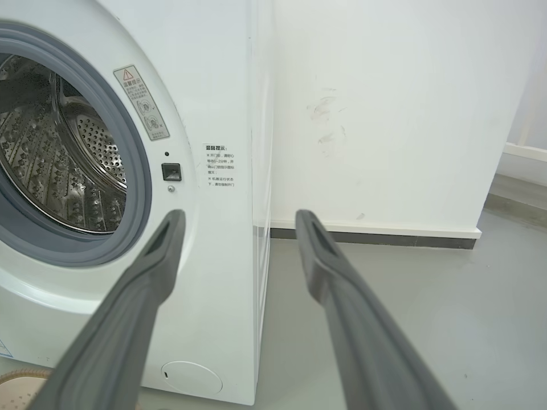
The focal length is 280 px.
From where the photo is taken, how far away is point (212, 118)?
271 mm

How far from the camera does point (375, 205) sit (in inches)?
37.71

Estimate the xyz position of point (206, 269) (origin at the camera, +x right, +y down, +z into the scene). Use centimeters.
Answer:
(-8.8, 8.4, 36.0)

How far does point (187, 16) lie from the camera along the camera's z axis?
0.760ft

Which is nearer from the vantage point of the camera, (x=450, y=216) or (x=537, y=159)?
(x=450, y=216)

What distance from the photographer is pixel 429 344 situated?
688mm

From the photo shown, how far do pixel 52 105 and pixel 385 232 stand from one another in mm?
1054

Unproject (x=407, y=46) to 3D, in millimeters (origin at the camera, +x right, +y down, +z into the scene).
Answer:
(344, -410, 758)

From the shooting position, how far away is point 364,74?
79.2 centimetres

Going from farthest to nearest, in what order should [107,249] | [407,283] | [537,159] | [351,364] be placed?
[537,159] → [407,283] → [107,249] → [351,364]

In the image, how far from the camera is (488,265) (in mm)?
946

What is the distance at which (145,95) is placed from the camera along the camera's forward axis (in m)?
0.28

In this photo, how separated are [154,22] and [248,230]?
0.23 meters

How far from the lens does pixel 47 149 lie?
0.63 metres

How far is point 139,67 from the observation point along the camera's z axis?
0.27m

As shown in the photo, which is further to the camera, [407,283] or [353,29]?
[407,283]

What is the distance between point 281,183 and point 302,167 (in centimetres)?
8.7

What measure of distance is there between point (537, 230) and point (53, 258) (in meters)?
1.51

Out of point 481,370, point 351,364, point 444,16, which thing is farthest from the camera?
point 444,16

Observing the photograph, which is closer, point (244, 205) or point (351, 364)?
point (351, 364)

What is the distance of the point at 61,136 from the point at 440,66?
1.02 meters

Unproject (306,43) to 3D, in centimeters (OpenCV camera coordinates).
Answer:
(8.8, -43.6, 76.1)

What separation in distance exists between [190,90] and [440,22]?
30.12 inches
